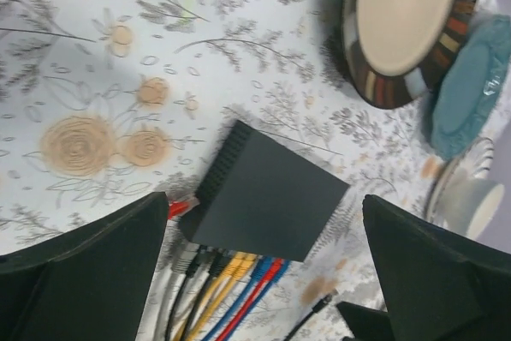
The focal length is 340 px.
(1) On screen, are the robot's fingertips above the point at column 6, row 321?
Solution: Yep
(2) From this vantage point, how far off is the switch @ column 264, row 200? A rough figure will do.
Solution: About 28 centimeters
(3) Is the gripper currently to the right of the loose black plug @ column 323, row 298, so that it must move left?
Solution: Nope
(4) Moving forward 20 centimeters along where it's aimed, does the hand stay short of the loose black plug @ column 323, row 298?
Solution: Nope
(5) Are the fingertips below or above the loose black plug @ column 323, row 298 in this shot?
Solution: Above
